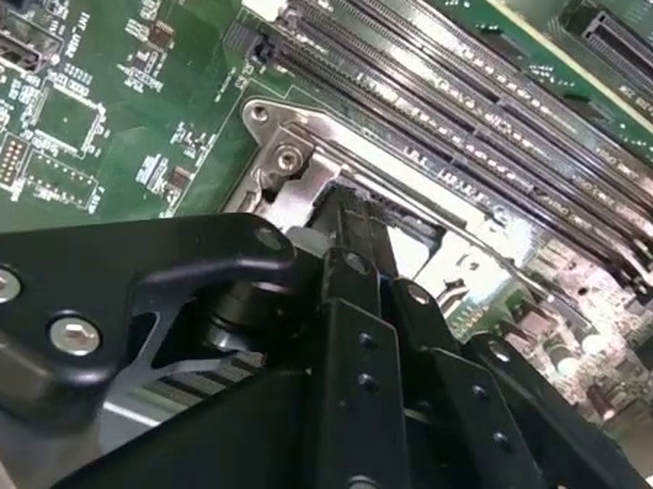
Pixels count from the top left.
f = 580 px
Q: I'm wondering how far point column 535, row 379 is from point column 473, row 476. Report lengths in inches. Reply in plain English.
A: Point column 535, row 379 lies at a distance from point column 473, row 476 of about 1.7 inches.
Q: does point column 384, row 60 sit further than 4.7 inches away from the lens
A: yes
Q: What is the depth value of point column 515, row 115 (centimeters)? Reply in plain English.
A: The z-distance from the camera to point column 515, row 115 is 16.5 centimeters.
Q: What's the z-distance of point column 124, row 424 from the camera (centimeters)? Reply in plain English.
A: In this image, the depth of point column 124, row 424 is roughly 20.1 centimeters.
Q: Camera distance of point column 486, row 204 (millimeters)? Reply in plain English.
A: The z-distance from the camera to point column 486, row 204 is 180 millimeters.
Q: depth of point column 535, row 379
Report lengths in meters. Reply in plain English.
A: The distance between the lens and point column 535, row 379 is 0.114 meters.
